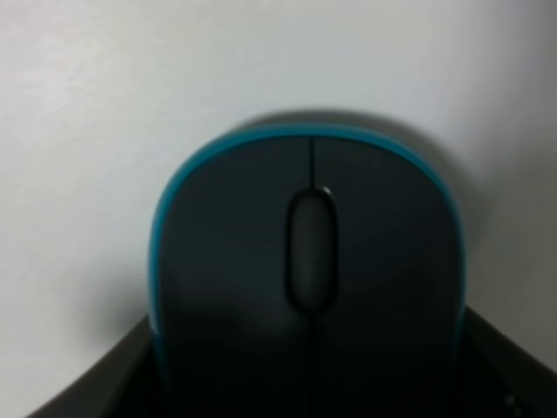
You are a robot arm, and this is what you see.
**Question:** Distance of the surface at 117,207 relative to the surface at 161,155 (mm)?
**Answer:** ~17 mm.

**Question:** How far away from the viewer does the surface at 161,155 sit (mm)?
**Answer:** ~118 mm.

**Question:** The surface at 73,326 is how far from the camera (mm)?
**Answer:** ~135 mm.

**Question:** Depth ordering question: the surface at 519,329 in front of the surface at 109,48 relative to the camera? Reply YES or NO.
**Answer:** NO.

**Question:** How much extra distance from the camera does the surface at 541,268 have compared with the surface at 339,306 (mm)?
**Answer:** ~31 mm.

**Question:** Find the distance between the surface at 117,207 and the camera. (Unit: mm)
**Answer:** ~123 mm.

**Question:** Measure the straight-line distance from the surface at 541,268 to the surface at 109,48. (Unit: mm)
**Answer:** ~108 mm.

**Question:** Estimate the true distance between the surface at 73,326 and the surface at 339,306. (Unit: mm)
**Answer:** ~76 mm.

